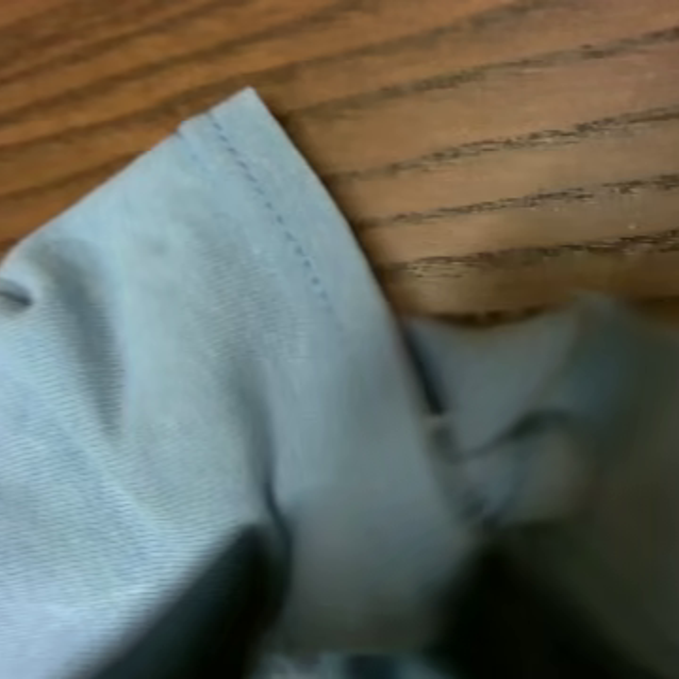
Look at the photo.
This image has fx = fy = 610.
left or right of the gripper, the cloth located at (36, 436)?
Confirmed: left.
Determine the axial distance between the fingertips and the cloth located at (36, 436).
The cloth located at (36, 436) is 2.9 cm ahead.
